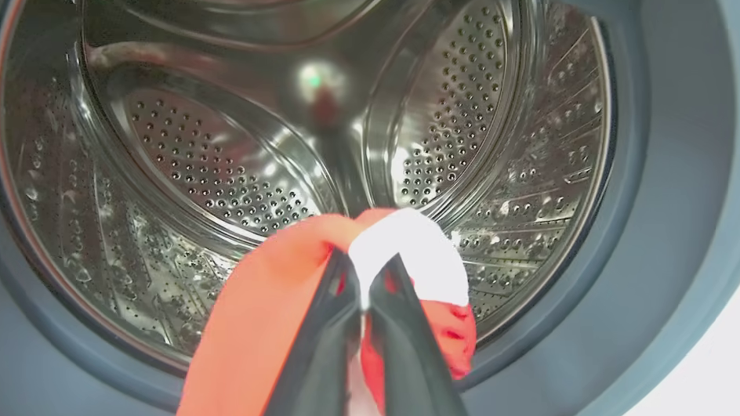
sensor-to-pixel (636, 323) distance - 21.0 cm
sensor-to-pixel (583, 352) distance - 23.7 cm
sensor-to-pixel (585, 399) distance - 22.0 cm
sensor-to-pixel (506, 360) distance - 27.2 cm
